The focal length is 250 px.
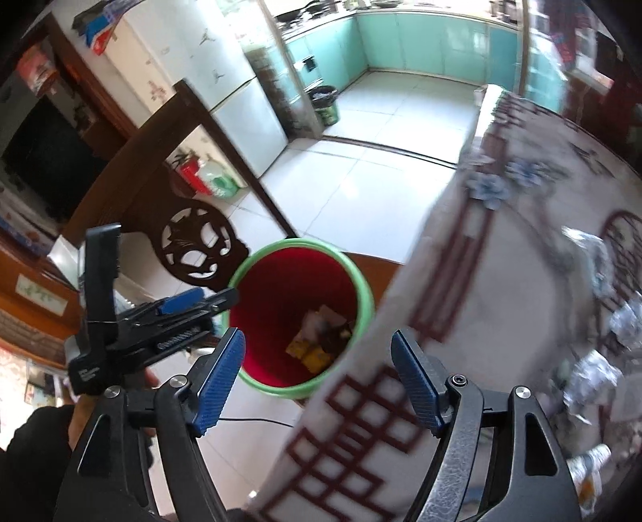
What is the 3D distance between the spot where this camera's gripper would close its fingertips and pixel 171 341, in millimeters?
100

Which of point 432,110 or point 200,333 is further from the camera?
point 432,110

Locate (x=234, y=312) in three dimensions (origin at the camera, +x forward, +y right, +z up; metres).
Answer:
(0.406, -0.142, -0.084)

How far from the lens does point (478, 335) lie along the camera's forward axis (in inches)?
7.62

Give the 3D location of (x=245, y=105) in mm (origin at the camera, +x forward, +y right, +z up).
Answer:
(1230, -432, 964)

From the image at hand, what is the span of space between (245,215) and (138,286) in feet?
3.661

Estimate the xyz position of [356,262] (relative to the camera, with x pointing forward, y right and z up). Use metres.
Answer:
(0.627, 0.103, 0.002)

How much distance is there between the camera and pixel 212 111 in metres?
1.089

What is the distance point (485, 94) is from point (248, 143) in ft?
4.511

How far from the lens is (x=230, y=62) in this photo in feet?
3.229

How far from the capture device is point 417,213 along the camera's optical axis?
112.5 centimetres

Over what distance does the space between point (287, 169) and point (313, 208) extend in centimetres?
43.6

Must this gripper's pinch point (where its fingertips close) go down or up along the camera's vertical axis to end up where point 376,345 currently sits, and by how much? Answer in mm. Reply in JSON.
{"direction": "down", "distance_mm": 43}

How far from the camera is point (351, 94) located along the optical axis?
1.852 meters

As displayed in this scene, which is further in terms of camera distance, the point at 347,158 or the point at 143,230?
the point at 347,158

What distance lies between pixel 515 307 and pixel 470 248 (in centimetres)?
8.3

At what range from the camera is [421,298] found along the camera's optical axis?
230 millimetres

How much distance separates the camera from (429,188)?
1.166 meters

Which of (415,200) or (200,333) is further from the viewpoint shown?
(415,200)

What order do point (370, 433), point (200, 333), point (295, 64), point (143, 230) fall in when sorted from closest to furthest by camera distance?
point (200, 333) → point (370, 433) → point (143, 230) → point (295, 64)

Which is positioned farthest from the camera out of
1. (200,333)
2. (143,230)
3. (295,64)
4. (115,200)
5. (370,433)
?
(295,64)

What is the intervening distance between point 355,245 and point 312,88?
139.1 centimetres

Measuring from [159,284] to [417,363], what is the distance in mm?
1775

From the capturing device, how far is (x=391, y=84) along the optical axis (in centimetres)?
179.9

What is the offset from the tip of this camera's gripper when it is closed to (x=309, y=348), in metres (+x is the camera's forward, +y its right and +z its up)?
(0.373, -0.016, -0.144)

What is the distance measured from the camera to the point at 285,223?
0.598 m

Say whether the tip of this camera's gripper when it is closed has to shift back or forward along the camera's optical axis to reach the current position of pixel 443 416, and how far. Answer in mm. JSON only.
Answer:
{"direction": "back", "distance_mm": 70}
